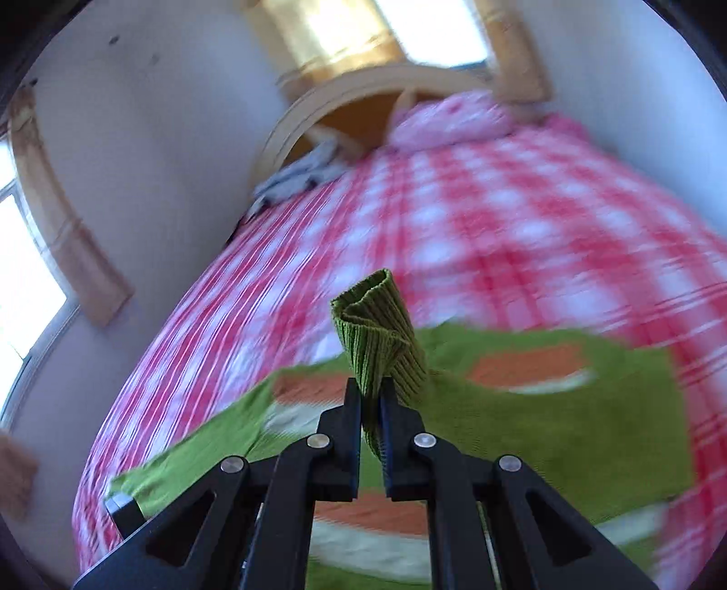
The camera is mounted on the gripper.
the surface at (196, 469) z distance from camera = 28.3 centimeters
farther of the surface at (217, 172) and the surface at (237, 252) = the surface at (217, 172)
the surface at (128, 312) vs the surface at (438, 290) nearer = the surface at (438, 290)
